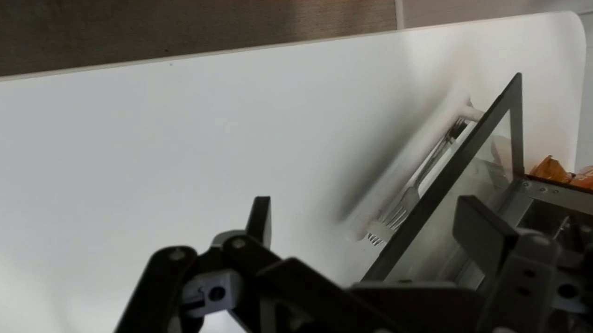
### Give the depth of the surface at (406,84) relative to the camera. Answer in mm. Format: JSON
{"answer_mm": 337}

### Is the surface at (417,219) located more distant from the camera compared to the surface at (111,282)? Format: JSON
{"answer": true}

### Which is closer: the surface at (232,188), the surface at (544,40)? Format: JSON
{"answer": "surface at (232,188)"}

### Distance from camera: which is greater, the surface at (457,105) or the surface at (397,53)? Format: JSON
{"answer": "surface at (457,105)"}

